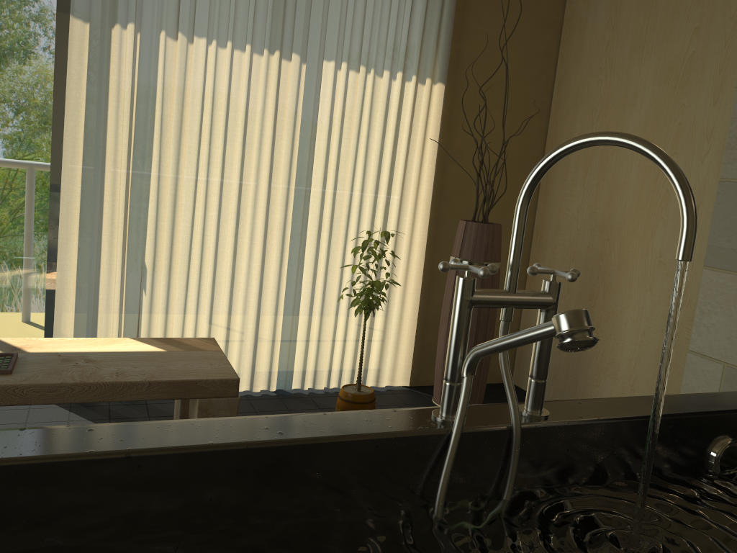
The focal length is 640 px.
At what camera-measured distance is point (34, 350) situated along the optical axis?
2203 millimetres

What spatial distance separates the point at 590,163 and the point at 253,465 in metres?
2.86

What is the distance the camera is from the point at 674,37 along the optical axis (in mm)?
2824

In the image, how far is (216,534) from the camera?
825mm

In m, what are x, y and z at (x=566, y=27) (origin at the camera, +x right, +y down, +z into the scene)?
(1.08, -1.31, 3.48)

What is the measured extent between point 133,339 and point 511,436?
1.84 m

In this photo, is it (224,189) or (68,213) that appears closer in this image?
(68,213)

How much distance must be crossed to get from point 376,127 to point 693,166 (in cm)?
143

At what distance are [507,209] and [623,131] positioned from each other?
2.47 ft

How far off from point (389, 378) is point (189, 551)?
269 cm

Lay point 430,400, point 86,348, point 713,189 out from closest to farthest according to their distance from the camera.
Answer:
point 86,348 < point 713,189 < point 430,400

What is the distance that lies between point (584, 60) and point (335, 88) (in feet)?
4.42

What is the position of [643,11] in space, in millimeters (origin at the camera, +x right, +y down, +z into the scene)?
(1289, -1196, 2988)

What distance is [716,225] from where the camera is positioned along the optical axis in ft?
7.31

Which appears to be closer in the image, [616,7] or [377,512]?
[377,512]

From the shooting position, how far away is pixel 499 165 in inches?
138

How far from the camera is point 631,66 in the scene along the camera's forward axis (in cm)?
304

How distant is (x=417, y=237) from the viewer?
334 cm

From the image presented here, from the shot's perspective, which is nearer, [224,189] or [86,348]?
[86,348]

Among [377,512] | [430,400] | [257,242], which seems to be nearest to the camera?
[377,512]

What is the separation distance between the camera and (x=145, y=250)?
2831mm

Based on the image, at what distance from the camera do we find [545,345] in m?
1.04

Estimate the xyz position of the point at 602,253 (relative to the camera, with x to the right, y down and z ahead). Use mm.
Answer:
(1161, -68, 3162)
